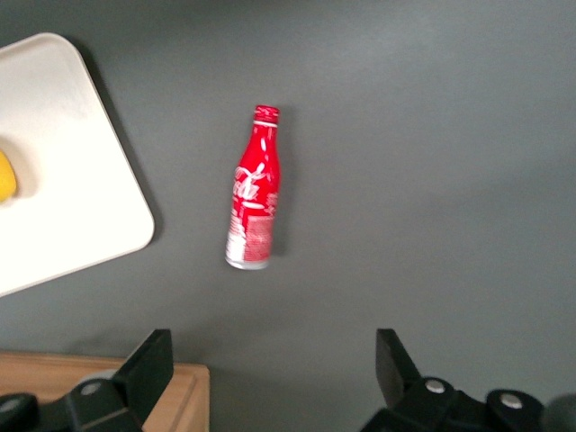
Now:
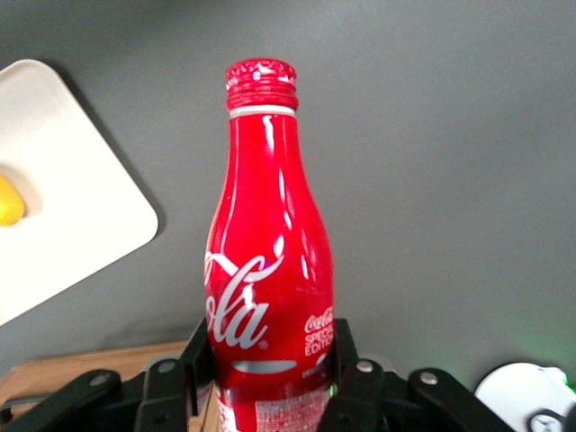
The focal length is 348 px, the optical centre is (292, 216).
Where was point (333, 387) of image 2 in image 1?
moved
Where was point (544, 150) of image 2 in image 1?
out of view
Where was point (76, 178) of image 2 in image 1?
[78, 167]
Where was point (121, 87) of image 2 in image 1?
[143, 80]
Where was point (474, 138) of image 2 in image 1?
[517, 202]
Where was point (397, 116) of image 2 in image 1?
[435, 163]
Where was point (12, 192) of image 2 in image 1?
[7, 169]
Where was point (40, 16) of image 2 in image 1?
out of view
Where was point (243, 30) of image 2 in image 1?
[285, 42]
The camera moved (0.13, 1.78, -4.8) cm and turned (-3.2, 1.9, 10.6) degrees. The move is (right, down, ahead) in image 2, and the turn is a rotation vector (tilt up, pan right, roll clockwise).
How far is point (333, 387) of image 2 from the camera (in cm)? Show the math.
In image 1: it moved, so can't triangulate
Depth ≈ 13.4 cm
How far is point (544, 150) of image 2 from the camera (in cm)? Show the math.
In image 1: out of view, so can't triangulate
Depth ≈ 50.5 cm
